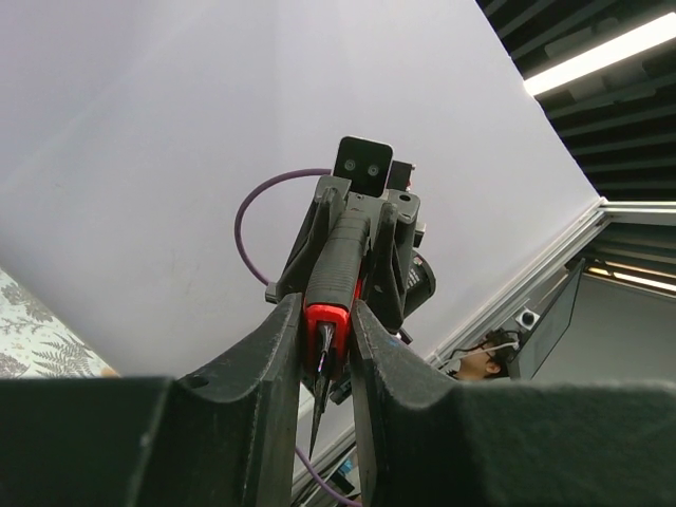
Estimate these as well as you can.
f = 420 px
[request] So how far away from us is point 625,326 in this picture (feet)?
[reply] 10.6
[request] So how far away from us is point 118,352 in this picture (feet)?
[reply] 2.6
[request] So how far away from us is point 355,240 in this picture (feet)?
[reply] 0.6
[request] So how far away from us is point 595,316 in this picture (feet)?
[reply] 11.4
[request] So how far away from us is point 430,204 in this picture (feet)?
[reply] 2.7
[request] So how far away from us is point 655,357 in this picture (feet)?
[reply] 9.6
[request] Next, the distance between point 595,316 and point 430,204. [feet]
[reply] 11.2
